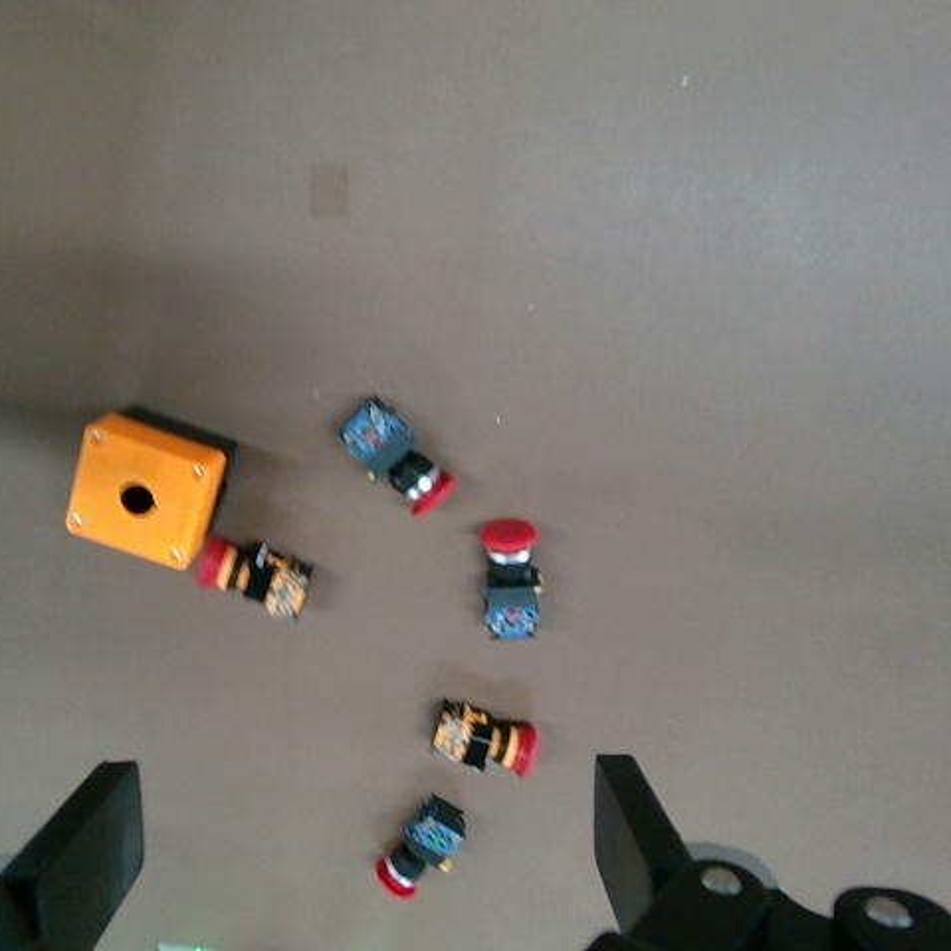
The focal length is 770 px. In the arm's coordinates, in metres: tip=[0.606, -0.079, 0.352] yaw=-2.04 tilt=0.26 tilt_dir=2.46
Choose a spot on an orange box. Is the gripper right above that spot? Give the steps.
Orange box: at (147, 486)
Going straight down, the gripper lands at: (433, 397)
Gap right in the picture ≈ -0.170 m
Gap up in the picture ≈ -0.038 m
Picture right, in the arm's axes = (cos(yaw), sin(yaw)) = (cos(-2.04), sin(-2.04)) = (-0.452, -0.892)
Picture up, in the arm's axes = (-sin(yaw), cos(yaw)) = (0.892, -0.452)
Move = gap right · picture right + gap up · picture up = -0.170 · (-0.452, -0.892) + (-0.038) · (0.892, -0.452) = (0.043, 0.169) m
Goal = tip + move = (0.606, -0.079) + (0.043, 0.169) = (0.649, 0.090) m
Length of the move = √(0.043² + 0.169²) = 0.174 m
Lined up (within 0.02 m)? 0.174 ≥ 0.02, so no
